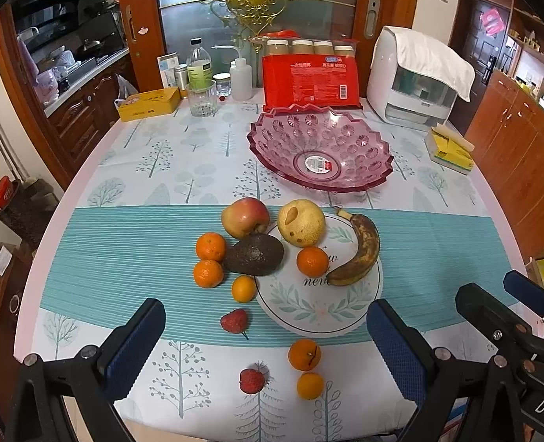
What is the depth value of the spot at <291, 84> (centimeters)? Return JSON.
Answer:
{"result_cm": 55}
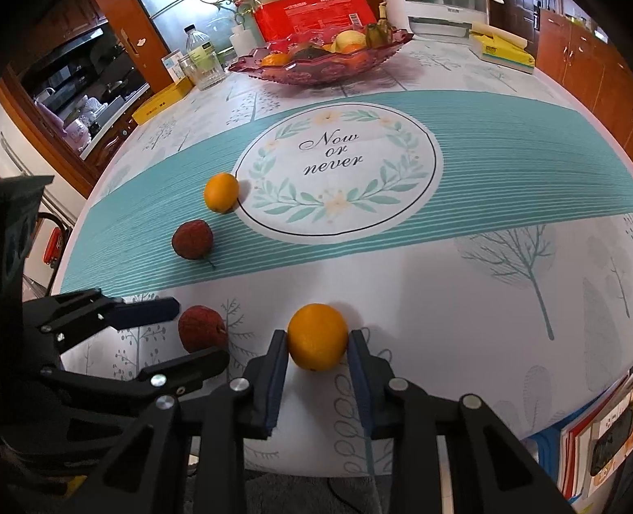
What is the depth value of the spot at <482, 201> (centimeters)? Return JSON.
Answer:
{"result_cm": 16}
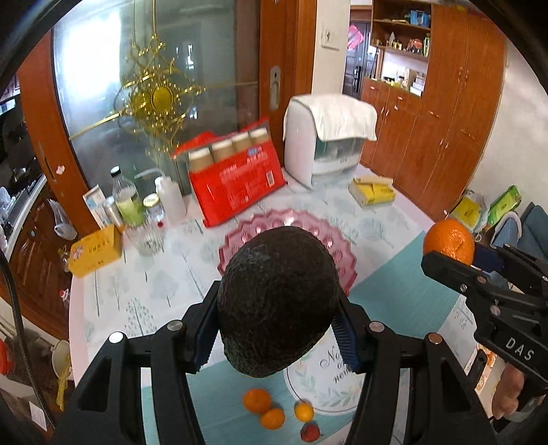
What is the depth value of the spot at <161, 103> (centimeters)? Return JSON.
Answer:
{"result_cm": 44}
